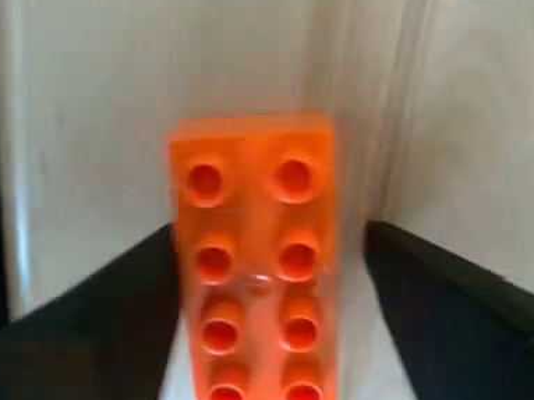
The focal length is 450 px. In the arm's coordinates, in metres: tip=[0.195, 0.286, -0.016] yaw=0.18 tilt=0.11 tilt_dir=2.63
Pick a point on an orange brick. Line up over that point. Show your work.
Orange brick: at (253, 268)
Where the gripper would land: (286, 239)
Offset right in the image ≈ -0.007 m
Offset up in the image ≈ 0.006 m, ignoring height (the point only appears below the landing spot because of the viewpoint)
Image right, in the arm's axes = (cos(yaw), sin(yaw)) = (cos(0.18), sin(0.18)) = (0.984, 0.179)
Image up, in the arm's axes = (-sin(yaw), cos(yaw)) = (-0.179, 0.984)
Move = offset right × image right + offset up × image up = -0.007 × (0.984, 0.179) + 0.006 × (-0.179, 0.984) = (-0.008, 0.005) m
Goal = tip + move = (0.195, 0.286) + (-0.008, 0.005) = (0.187, 0.291) m
Distance to move = √((-0.008)² + 0.005²) = 0.009 m
Already lined up (within 0.02 m)? 0.009 < 0.02, so yes
